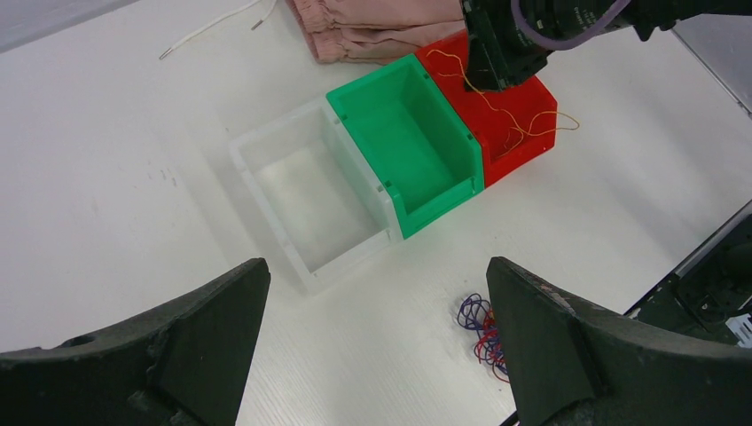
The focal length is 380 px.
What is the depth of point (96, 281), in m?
0.415
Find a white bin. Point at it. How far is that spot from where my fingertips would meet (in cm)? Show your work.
Where the fingertips would meet: pixel (377, 262), depth ≈ 14.9 cm
White bin: pixel (311, 181), depth ≈ 47.4 cm
Forward = object depth - fingertip depth = 47.4 - 14.9 = 32.5 cm
Right of the fingertips ≈ -8.5 cm
Down from the fingertips ≈ -5.9 cm
Straight-line distance = √(forward² + right² + down²) = √(32.5² + (-8.5)² + (-5.9)²) = 34.1 cm
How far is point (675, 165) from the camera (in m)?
0.553
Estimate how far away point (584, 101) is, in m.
0.561
